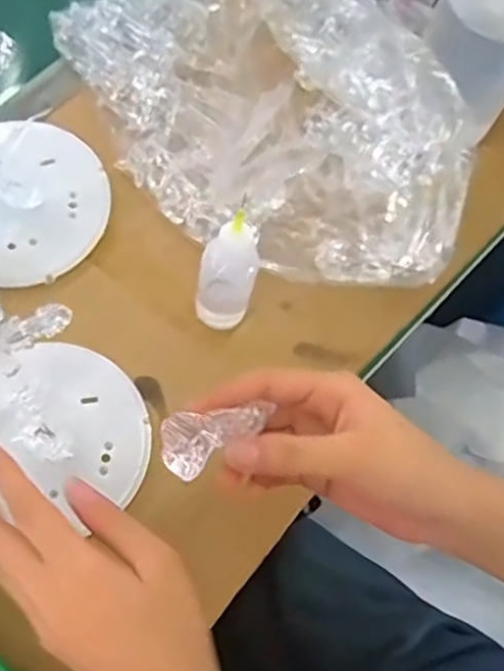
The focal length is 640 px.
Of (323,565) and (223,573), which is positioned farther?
(323,565)

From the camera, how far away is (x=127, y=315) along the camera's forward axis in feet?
1.421

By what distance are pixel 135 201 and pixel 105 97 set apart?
0.080 meters

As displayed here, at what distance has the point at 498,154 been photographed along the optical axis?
1.790 feet

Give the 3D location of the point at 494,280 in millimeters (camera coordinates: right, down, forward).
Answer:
(404, -80, 1209)

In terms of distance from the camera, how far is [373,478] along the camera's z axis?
295mm

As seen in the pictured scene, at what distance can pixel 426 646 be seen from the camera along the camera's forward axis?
48.5 centimetres

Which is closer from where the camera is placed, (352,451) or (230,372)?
(352,451)

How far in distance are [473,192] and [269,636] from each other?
368 mm

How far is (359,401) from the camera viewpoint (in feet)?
1.023

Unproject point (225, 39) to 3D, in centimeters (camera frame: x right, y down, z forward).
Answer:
(-2.4, -21.3, 52.7)

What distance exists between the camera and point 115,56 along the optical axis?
0.489m

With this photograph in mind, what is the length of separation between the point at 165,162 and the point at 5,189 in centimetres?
11.2

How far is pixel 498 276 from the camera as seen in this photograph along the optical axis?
1205mm

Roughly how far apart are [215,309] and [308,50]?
179 mm

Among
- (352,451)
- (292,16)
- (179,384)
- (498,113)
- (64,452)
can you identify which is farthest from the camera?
(498,113)

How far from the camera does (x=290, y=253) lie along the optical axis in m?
0.465

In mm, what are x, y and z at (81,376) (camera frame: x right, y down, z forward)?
(-111, 27, 408)

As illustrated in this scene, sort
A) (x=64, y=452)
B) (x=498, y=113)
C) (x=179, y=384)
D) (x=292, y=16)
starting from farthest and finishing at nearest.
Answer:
(x=498, y=113) > (x=292, y=16) > (x=179, y=384) > (x=64, y=452)

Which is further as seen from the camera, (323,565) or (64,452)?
(323,565)

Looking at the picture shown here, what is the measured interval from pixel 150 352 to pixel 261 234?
0.114 m

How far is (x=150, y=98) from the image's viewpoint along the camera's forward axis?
0.483 meters

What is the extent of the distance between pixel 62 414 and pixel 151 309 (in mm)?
94
